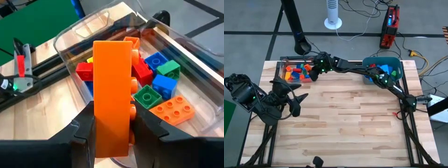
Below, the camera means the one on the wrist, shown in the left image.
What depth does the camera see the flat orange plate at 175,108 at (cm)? 22.6 centimeters
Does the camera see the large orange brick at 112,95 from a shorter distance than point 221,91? yes
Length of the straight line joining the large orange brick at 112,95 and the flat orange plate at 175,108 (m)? 0.177 meters
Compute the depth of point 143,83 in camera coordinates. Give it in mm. 269 millimeters
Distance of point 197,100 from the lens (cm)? 25.3 centimeters
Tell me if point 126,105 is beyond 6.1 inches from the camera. no
